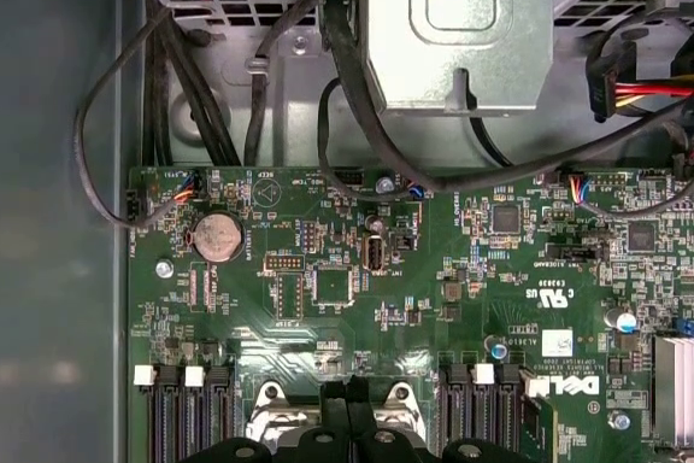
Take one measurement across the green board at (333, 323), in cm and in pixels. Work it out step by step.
True span ≈ 23.4 cm
Edge pixels: (128, 323), (674, 324)
Span in pixels = √((674 - 128)² + (324 - 323)²) = 546 px
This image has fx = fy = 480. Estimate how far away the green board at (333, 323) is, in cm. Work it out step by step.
Distance from the camera = focal length × true span / span in pixels = 480 × 23.4 / 546 = 20.6 cm
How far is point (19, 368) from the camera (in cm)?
13.6
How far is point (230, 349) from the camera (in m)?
0.205
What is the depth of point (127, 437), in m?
0.203
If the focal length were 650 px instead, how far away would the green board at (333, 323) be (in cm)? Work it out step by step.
Distance from the camera = focal length × true span / span in pixels = 650 × 23.4 / 546 = 27.9 cm
